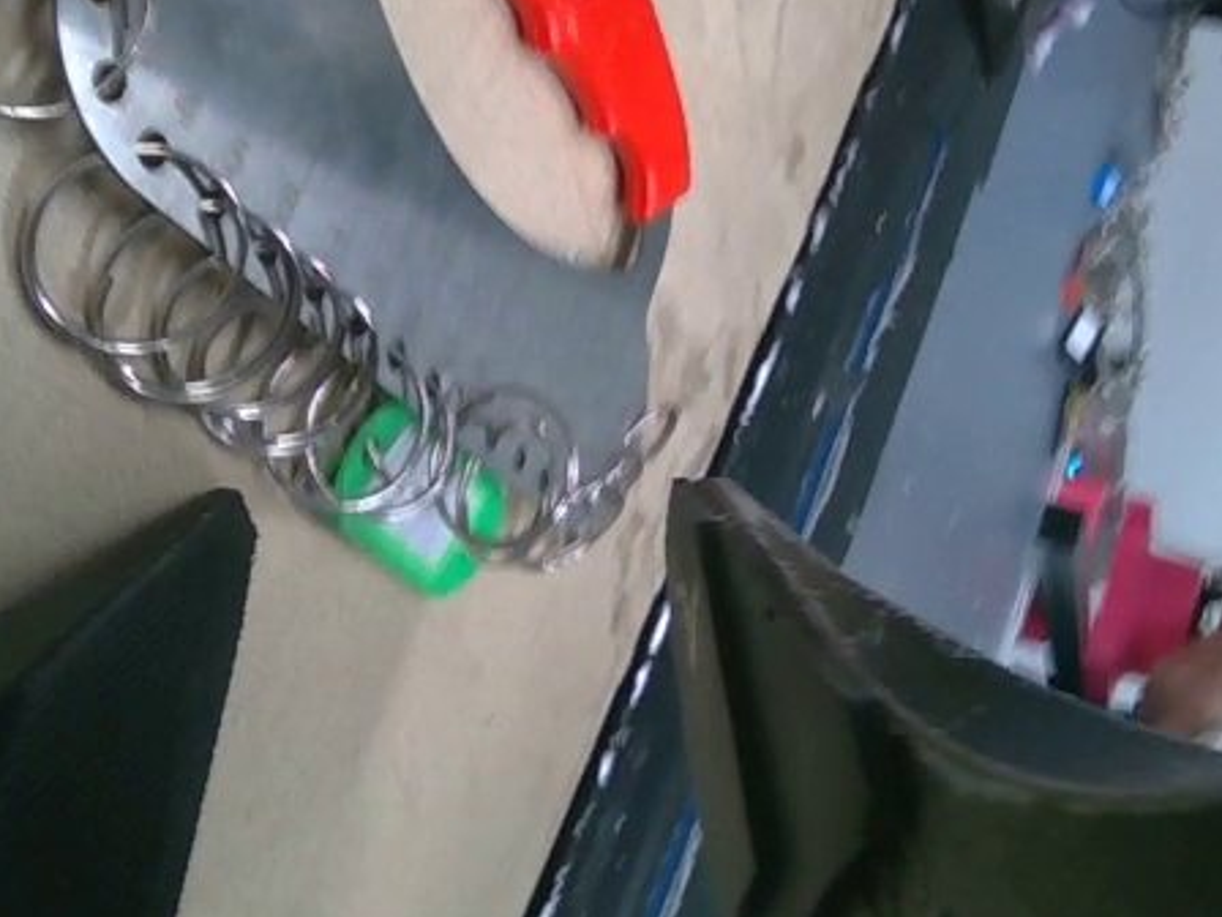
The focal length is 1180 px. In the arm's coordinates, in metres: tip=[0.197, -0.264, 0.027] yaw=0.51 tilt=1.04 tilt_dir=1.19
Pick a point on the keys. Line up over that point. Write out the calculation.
Keys: pixel (285, 364)
Spot straight below the gripper: (315, 443)
Gap right in the picture: about -0.005 m
Gap up in the picture: about 0.013 m
Picture right, in the arm's axes = (cos(yaw), sin(yaw)) = (cos(0.51), sin(0.51)) = (0.873, 0.488)
Picture up, in the arm's axes = (-sin(yaw), cos(yaw)) = (-0.488, 0.873)
Move = gap right * picture right + gap up * picture up = -0.005 * (0.873, 0.488) + 0.013 * (-0.488, 0.873) = (-0.011, 0.009) m
New position = tip + move = (0.197, -0.264) + (-0.011, 0.009) = (0.186, -0.255) m
Length of the move = sqrt((-0.011)^2 + 0.009^2) = 0.014 m
Lined up before moving (within 0.02 m)? 0.014 < 0.02, so yes
